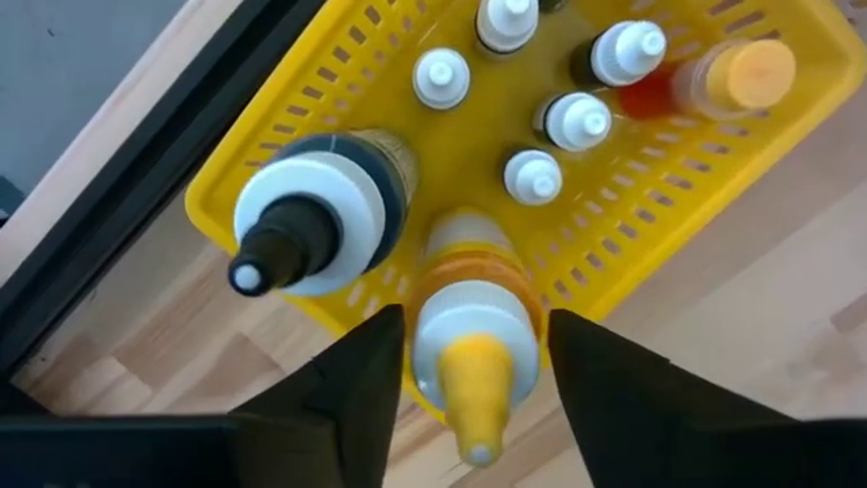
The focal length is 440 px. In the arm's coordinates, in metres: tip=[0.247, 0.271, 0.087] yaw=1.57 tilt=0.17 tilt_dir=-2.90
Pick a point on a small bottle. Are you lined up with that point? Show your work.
Small bottle: at (323, 202)
Spot straight below the gripper: (477, 324)
Gap right in the image ≈ -0.029 m
Gap up in the image ≈ 0.032 m
Image right, in the arm's axes = (cos(yaw), sin(yaw)) = (cos(1.57), sin(1.57)) = (0.001, 1.000)
Image up, in the arm's axes = (-sin(yaw), cos(yaw)) = (-1.000, 0.001)
Move = gap right × image right + gap up × image up = -0.029 × (0.001, 1.000) + 0.032 × (-1.000, 0.001) = (-0.032, -0.029) m
New position = tip + move = (0.247, 0.271) + (-0.032, -0.029) = (0.215, 0.242) m
Distance to move = √((-0.032)² + (-0.029)²) = 0.043 m
Lined up (within 0.02 m)? 0.043 ≥ 0.02, so no
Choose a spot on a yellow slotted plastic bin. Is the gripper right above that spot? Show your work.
Yellow slotted plastic bin: at (648, 187)
Spot straight below the gripper: (477, 324)
Gap right in the image ≈ 0.056 m
Gap up in the image ≈ 0.032 m
Image right, in the arm's axes = (cos(yaw), sin(yaw)) = (cos(1.57), sin(1.57)) = (0.001, 1.000)
Image up, in the arm's axes = (-sin(yaw), cos(yaw)) = (-1.000, 0.001)
Move = gap right × image right + gap up × image up = 0.056 × (0.001, 1.000) + 0.032 × (-1.000, 0.001) = (-0.032, 0.056) m
New position = tip + move = (0.247, 0.271) + (-0.032, 0.056) = (0.215, 0.327) m
Distance to move = √((-0.032)² + 0.056²) = 0.064 m
Lined up (within 0.02 m)? 0.064 ≥ 0.02, so no
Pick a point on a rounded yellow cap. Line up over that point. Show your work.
Rounded yellow cap: at (751, 73)
Spot straight below the gripper: (477, 324)
Gap right in the image ≈ 0.064 m
Gap up in the image ≈ 0.060 m
Image right, in the arm's axes = (cos(yaw), sin(yaw)) = (cos(1.57), sin(1.57)) = (0.001, 1.000)
Image up, in the arm's axes = (-sin(yaw), cos(yaw)) = (-1.000, 0.001)
Move = gap right × image right + gap up × image up = 0.064 × (0.001, 1.000) + 0.060 × (-1.000, 0.001) = (-0.060, 0.064) m
New position = tip + move = (0.247, 0.271) + (-0.060, 0.064) = (0.187, 0.335) m
Distance to move = √((-0.060)² + 0.064²) = 0.088 m
Already lined up (within 0.02 m)? 0.088 ≥ 0.02, so no
